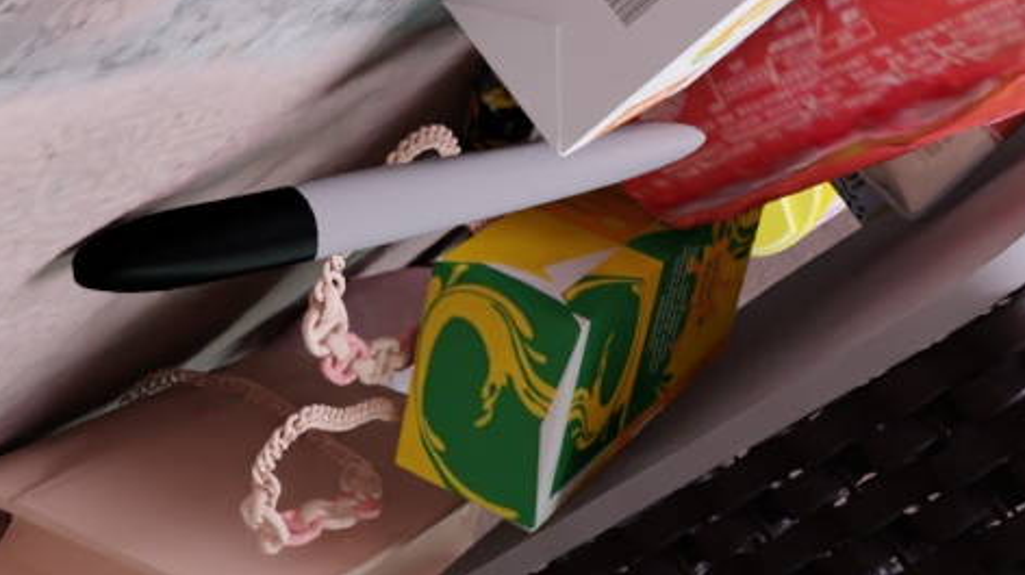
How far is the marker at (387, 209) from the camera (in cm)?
40.6
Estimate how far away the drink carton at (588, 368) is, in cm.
51.9
